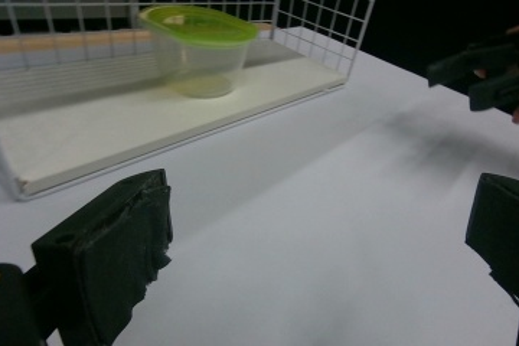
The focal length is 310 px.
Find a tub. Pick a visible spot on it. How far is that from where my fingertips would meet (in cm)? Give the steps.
Where the fingertips would meet: pixel (318, 191), depth ≈ 11.2 cm
Tub: pixel (198, 48), depth ≈ 26.5 cm
Forward = object depth − fingertip depth = 26.5 − 11.2 = 15.3 cm
Right of the fingertips ≈ -8.7 cm
Down from the fingertips ≈ -11.2 cm
Distance = √(forward² + right² + down²) = √(15.3² + (-8.7)² + (-11.2)²) = 20.9 cm
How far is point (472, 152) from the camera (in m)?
0.372
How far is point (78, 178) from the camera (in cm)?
20.7
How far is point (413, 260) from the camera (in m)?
0.217
